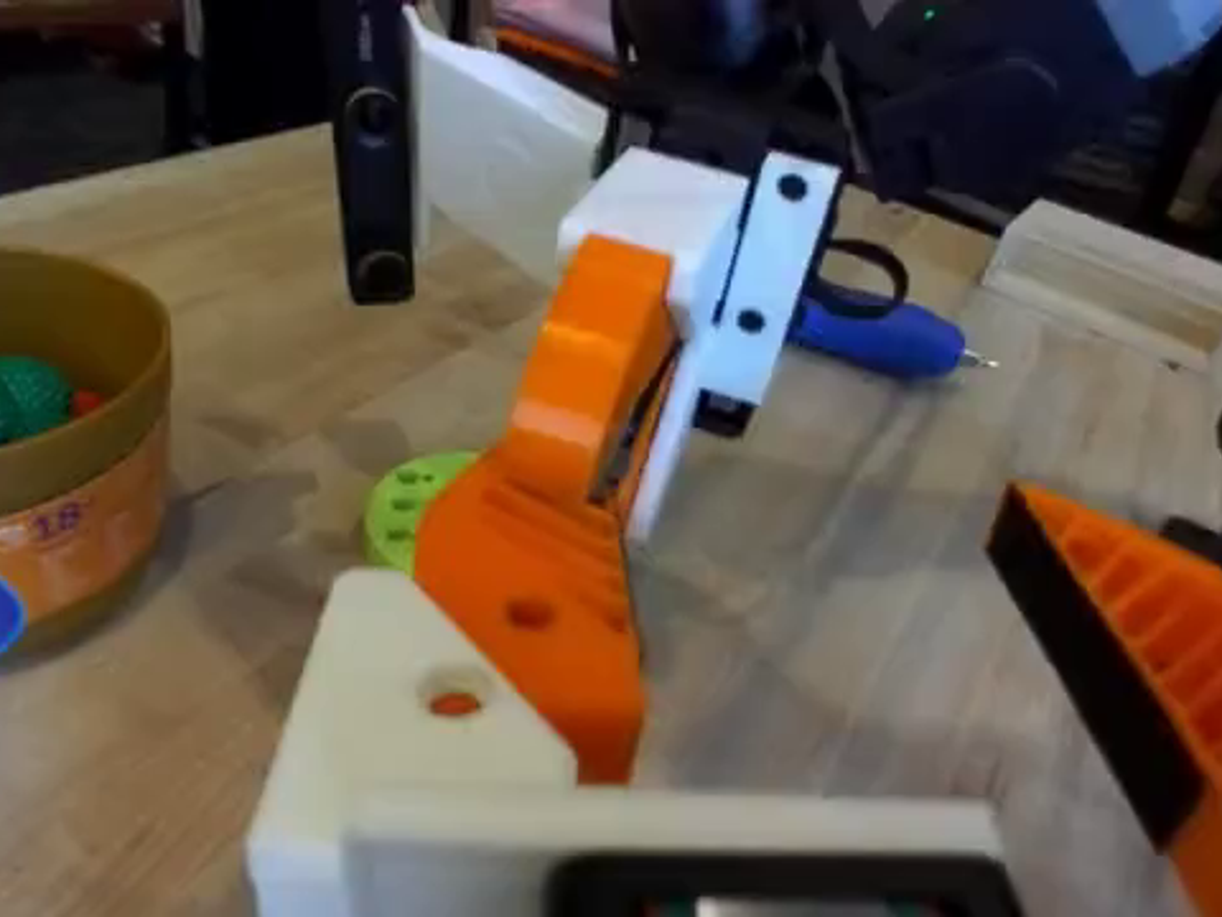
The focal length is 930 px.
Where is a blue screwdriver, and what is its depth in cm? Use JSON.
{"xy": [910, 345], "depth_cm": 59.6}
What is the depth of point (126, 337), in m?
0.359
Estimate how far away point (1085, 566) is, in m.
0.145
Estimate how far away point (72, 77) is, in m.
2.919
